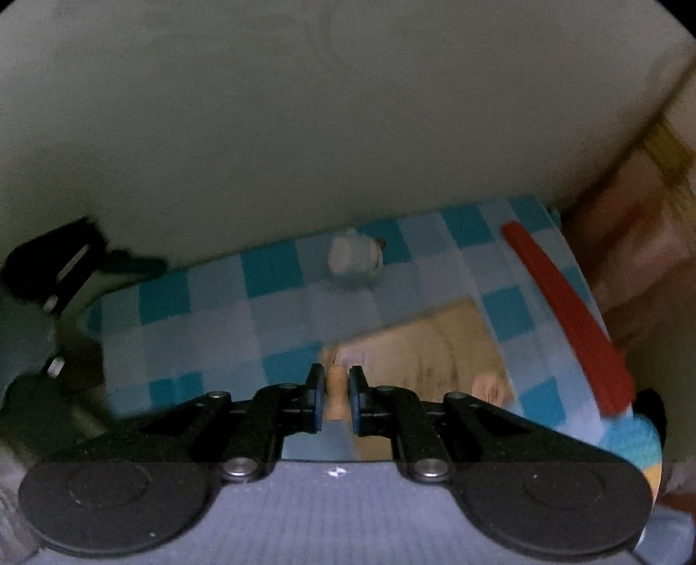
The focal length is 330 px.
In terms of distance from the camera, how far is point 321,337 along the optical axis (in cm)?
28.2

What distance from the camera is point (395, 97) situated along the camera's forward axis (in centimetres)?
19.0

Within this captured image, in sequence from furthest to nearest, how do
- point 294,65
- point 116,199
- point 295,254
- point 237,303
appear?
point 295,254 → point 237,303 → point 116,199 → point 294,65

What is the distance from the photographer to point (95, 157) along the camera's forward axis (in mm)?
151

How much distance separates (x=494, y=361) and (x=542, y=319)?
0.139 m

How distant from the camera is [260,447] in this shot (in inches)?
2.67

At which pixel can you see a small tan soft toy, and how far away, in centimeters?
(336,391), 13.6 centimeters

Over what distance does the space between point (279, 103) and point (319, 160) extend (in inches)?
2.54

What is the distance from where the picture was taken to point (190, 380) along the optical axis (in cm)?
25.6

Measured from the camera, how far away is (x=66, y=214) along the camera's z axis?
6.96 inches

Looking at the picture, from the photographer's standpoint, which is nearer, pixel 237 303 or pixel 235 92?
pixel 235 92

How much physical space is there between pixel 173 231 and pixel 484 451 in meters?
0.273

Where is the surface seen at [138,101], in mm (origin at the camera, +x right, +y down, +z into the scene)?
(-114, -112, 132)

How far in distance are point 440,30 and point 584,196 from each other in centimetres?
44.1

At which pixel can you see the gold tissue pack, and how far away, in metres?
[418, 348], 0.222 metres

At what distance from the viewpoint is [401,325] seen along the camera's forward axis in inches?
8.99

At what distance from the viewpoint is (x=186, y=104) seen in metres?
0.149

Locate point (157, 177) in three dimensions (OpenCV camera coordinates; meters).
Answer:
(-0.128, -0.085, 0.191)

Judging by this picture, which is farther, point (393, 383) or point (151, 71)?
point (393, 383)
